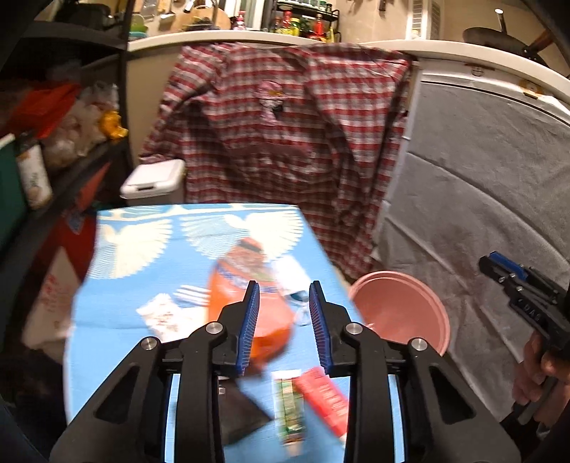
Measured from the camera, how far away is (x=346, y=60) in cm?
45.2

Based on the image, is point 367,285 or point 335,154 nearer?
point 367,285

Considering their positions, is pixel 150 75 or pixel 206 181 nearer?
pixel 150 75

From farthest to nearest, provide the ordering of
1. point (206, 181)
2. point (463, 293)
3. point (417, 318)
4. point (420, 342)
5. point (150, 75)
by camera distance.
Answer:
point (206, 181)
point (150, 75)
point (417, 318)
point (463, 293)
point (420, 342)

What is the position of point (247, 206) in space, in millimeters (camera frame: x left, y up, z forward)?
(93, 63, 527)

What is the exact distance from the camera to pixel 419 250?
467mm

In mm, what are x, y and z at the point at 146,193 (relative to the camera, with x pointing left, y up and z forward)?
(403, 113, 539)

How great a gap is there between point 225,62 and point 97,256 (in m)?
0.687

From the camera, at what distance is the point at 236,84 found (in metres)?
0.593

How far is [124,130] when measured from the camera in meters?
0.557

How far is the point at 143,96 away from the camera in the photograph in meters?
0.543

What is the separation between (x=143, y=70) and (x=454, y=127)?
937mm

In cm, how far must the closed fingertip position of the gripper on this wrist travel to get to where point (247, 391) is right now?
18.5

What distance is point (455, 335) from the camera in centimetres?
34.3

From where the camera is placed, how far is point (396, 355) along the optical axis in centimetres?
6.4

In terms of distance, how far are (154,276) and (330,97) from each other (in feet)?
1.957

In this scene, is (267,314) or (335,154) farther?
(335,154)

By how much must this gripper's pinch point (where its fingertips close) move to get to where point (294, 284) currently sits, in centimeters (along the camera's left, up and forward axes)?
(-1.4, -4.5, 19.6)

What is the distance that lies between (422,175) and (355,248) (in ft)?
1.200

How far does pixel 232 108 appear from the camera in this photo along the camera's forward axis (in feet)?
2.081

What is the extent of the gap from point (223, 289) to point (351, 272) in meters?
0.592

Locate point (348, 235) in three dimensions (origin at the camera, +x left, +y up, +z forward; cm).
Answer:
(-22.8, -1.4, 77.1)

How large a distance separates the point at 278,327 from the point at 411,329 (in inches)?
16.73

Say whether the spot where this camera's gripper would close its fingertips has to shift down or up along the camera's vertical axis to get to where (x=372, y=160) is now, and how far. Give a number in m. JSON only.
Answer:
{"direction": "up", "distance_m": 0.223}

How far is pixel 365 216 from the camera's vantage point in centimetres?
66.6

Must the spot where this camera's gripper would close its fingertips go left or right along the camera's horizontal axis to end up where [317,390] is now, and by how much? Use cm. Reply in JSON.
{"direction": "right", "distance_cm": 3.6}

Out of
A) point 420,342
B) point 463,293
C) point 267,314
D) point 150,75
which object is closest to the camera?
point 420,342
